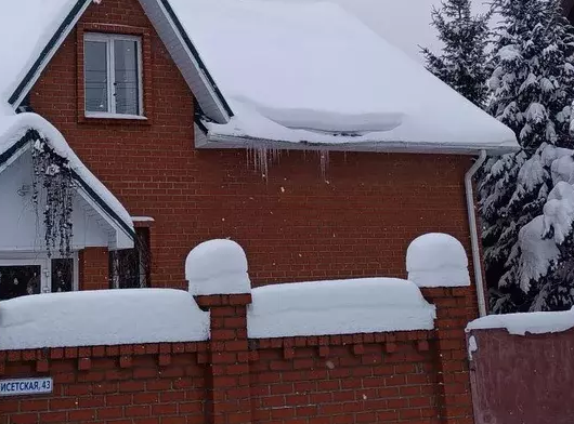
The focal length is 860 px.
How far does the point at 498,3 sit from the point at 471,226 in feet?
24.0

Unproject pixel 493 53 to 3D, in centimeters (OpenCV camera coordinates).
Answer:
(468, -363, 2007)

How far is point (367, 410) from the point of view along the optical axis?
8.17 metres

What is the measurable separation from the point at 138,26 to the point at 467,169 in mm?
6090

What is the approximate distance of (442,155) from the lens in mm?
14627

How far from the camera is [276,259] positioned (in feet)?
42.8

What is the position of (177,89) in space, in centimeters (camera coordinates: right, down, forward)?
(-163, -182, 1263)

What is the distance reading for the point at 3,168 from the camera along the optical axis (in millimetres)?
9631

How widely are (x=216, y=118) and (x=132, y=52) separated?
159 centimetres

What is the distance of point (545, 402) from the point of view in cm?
892

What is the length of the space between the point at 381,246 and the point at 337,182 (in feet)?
4.11

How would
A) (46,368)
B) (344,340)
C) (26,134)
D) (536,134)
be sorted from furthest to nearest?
(536,134)
(26,134)
(344,340)
(46,368)

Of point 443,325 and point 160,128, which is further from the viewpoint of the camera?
point 160,128

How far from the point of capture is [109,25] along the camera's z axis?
477 inches

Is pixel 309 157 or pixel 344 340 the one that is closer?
pixel 344 340

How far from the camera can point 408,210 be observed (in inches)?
561

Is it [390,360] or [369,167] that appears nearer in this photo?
[390,360]

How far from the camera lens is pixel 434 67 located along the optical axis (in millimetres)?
22588

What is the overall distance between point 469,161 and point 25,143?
7.99 metres

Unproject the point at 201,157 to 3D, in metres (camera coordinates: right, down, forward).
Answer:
(-1.26, -0.81, 12.69)

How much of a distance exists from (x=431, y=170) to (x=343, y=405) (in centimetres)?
720

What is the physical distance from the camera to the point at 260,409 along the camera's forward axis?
7.69m

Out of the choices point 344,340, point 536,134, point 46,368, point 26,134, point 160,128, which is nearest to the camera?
point 46,368
